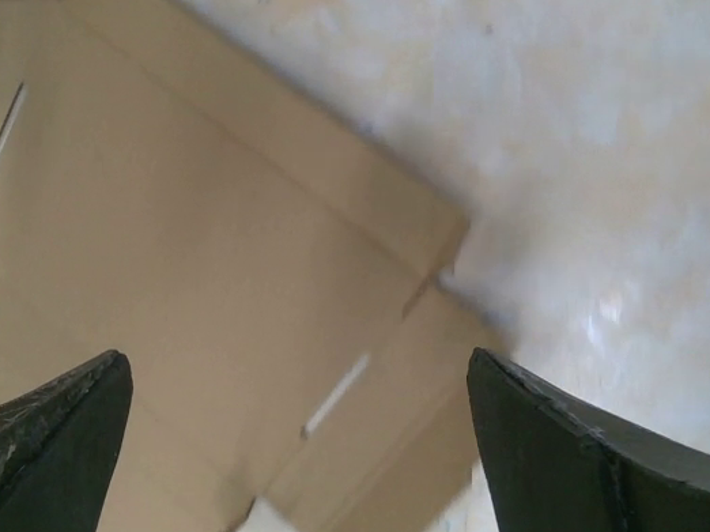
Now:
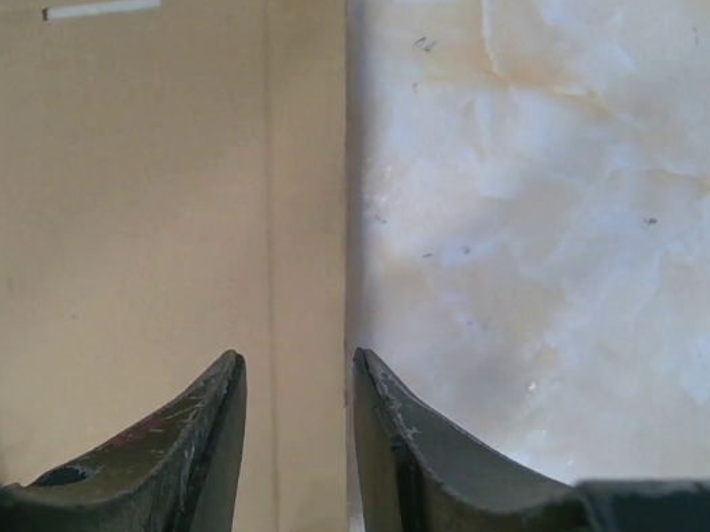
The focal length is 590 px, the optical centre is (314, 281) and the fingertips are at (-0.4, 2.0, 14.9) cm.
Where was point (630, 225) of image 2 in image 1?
[475, 41]
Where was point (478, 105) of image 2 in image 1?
[322, 19]
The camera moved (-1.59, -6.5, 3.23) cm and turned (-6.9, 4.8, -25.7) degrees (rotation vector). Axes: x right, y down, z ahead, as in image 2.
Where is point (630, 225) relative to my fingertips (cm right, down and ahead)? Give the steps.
In image 1: (475, 41)
Lens distortion: small
Without the rotation = (475, 41) rotated by (6.9, -4.8, 25.7) degrees = (536, 51)
Shift in y = 51 - 225 = -174 px
Pixels from centre = 51 - 281 = -230 px
Depth = (focal length * move down - pixels from centre * move ahead) / shift = (590 * (-6.5) - (-230) * 3.23) / (-174) = (-3835 - (-742.9)) / (-174) = -3092.1 / (-174) = 17.8 cm
Right of the camera = (x - centre x) * depth / focal length = (630 - 314) * 17.8 / 590 = 9.5 cm
Down from the camera = (y - centre y) * depth / focal length = (225 - 281) * 17.8 / 590 = -1.7 cm
Offset = (right, down, depth) - fingertips = (9.5, -1.7, 17.8) - (-0.4, 2.0, 14.9) = (9.9, -3.7, 2.9) cm
If I closed now, would that point be between the fingertips? no
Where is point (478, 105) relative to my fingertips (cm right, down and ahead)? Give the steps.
In image 1: (322, 19)
Lens distortion: small
Without the rotation = (322, 19) rotated by (6.9, -4.8, 25.7) degrees = (409, -46)
Shift in y = -46 - 105 = -151 px
Pixels from centre = -46 - 281 = -327 px
Depth = (focal length * move down - pixels from centre * move ahead) / shift = (590 * (-6.5) - (-327) * 3.23) / (-151) = (-3835 - (-1056.21)) / (-151) = -2778.79 / (-151) = 18.4 cm
Right of the camera = (x - centre x) * depth / focal length = (478 - 314) * 18.4 / 590 = 5.1 cm
Down from the camera = (y - centre y) * depth / focal length = (105 - 281) * 18.4 / 590 = -5.5 cm
Offset = (right, down, depth) - fingertips = (5.1, -5.5, 18.4) - (-0.4, 2.0, 14.9) = (5.5, -7.5, 3.5) cm
If I closed now, would that point be between the fingertips? no
